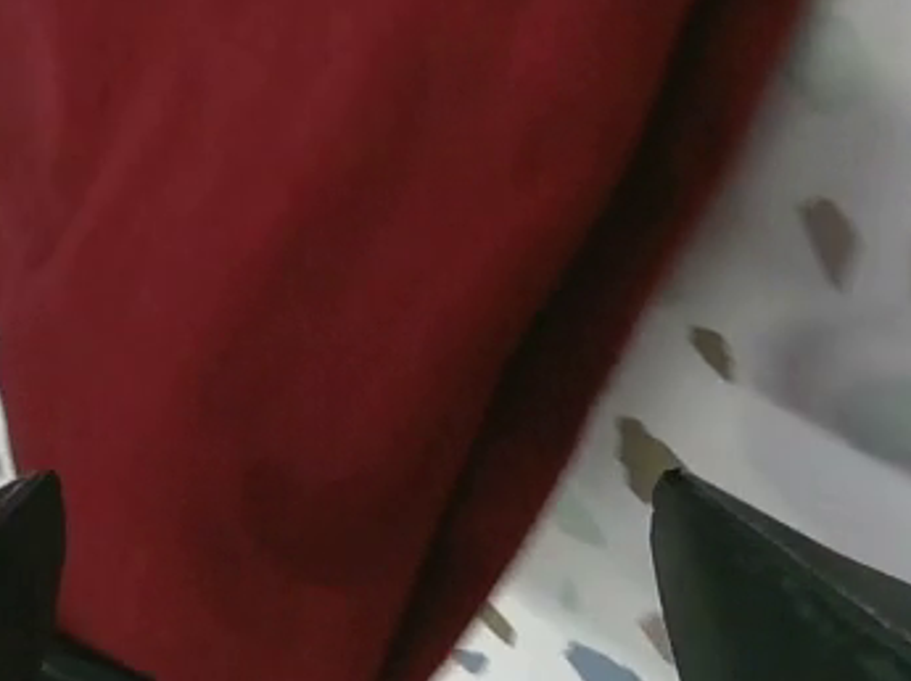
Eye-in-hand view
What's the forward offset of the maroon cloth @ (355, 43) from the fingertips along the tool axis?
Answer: 6.3 centimetres forward.
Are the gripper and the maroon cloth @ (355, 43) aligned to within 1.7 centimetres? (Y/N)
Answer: N.
